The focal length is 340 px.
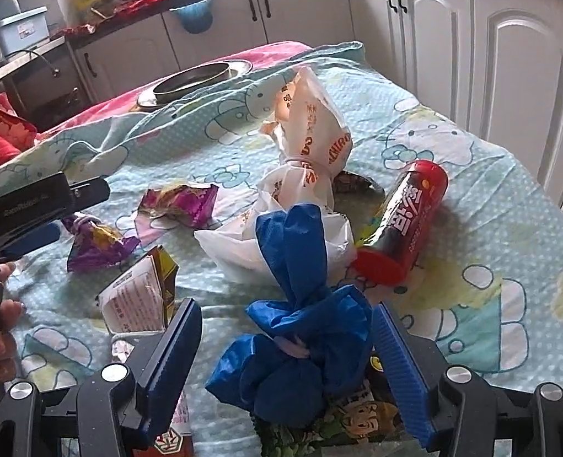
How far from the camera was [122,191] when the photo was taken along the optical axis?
298mm

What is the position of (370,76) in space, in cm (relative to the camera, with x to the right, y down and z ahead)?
(11.8, -20.2, 40.8)

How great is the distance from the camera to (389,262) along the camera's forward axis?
0.171m

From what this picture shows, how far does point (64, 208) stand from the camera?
16.7 centimetres

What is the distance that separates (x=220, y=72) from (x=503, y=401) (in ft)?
1.875

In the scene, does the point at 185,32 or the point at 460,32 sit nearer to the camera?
the point at 460,32

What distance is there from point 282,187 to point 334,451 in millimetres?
135

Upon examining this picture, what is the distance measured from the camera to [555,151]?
1.843 ft

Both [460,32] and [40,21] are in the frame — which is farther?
[40,21]

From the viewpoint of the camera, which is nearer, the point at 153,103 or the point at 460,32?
the point at 153,103

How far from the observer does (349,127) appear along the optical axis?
1.034 feet

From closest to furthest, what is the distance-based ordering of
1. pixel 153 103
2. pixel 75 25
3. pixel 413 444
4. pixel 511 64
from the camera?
pixel 413 444, pixel 153 103, pixel 511 64, pixel 75 25

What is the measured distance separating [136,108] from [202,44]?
38.22 inches

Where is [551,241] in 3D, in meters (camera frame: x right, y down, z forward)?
(0.180, 0.009, 0.173)

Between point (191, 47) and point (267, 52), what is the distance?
0.917 m

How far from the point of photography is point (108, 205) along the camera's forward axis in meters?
0.287

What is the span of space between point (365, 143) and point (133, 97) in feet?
1.667

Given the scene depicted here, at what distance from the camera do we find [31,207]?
0.149 meters

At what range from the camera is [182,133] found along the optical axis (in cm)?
34.7

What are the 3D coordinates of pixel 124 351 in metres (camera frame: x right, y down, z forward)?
(-0.079, 0.062, 0.149)

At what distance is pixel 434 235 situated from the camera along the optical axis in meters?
0.201

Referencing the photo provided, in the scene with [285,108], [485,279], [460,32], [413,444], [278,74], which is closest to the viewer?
[413,444]

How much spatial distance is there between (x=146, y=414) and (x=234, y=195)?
21.3cm
